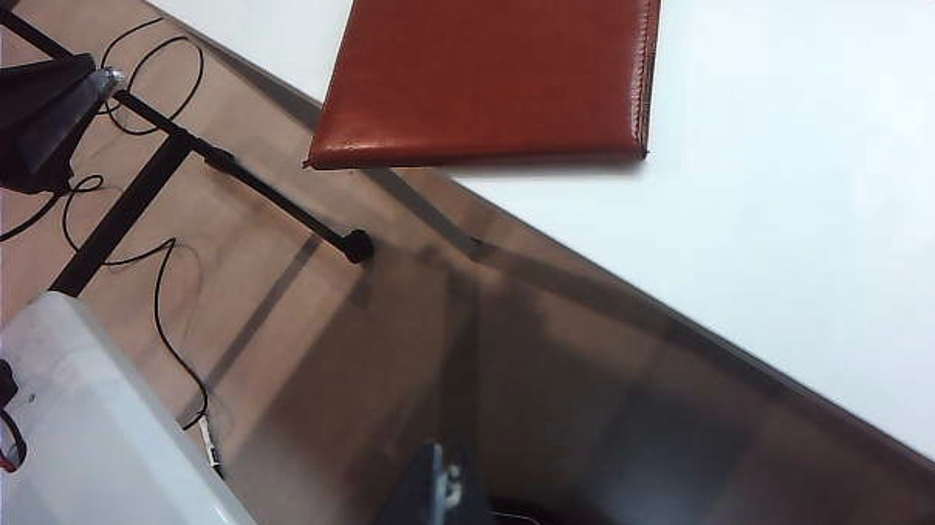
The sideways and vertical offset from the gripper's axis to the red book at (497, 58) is 0.2 centimetres to the left and 8.4 centimetres down.
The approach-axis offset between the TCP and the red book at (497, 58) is 34.2 centimetres.
